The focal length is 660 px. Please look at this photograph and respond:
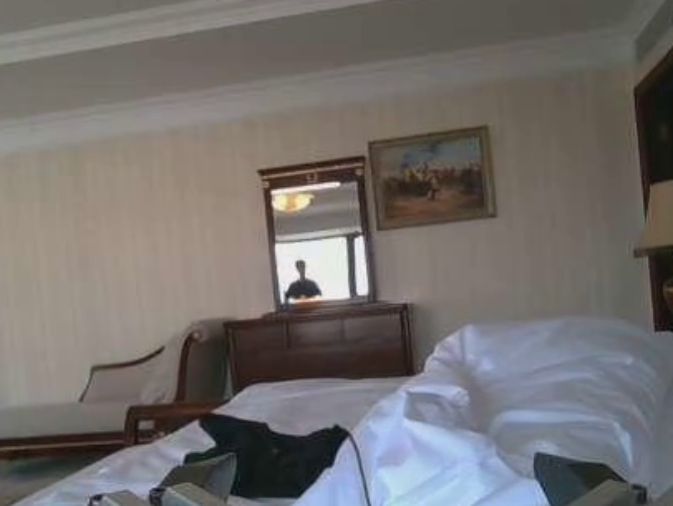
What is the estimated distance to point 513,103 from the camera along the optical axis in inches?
172.44

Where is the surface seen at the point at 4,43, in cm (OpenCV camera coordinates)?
(-188.3, -117.6, 385.0)

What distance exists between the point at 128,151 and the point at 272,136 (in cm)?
106.1

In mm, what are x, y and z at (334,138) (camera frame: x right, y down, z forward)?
(-18, -772, 4560)

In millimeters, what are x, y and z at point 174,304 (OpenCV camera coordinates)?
(-1154, 372, 4670)

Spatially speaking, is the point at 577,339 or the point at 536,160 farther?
the point at 536,160

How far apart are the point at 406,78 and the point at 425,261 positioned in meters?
1.23

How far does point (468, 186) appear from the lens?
4.39 metres

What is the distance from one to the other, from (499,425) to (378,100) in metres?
3.75

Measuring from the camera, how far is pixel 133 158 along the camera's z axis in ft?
15.67

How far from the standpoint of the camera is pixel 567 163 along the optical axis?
429.9 centimetres

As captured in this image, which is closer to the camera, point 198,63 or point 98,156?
point 198,63

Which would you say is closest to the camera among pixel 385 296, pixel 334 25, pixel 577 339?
pixel 577 339

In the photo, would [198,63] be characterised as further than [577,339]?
Yes

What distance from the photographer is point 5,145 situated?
4.93m

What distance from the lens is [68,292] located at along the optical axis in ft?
15.73

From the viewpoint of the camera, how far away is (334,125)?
456.5 cm

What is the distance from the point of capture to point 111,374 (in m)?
4.59

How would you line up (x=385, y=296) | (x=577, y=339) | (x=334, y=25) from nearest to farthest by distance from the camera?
(x=577, y=339)
(x=334, y=25)
(x=385, y=296)

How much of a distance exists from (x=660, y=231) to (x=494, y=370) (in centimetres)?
209.7

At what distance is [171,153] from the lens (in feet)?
15.54

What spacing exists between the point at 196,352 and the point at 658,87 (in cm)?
319.7

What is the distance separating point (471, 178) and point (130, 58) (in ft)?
7.37
